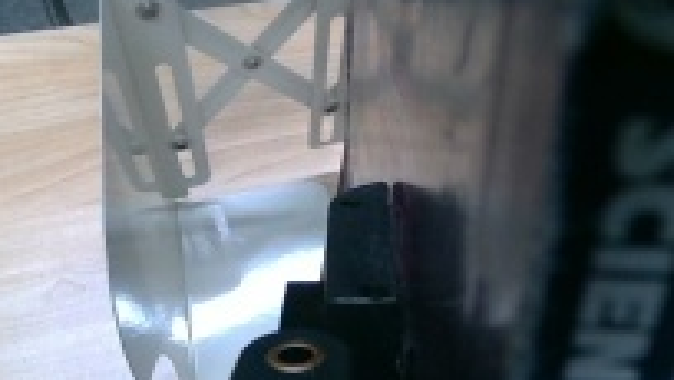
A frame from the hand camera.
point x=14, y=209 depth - 39.5 centimeters
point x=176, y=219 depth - 39.5 centimeters
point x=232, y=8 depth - 47.0 centimeters
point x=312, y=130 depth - 38.2 centimeters
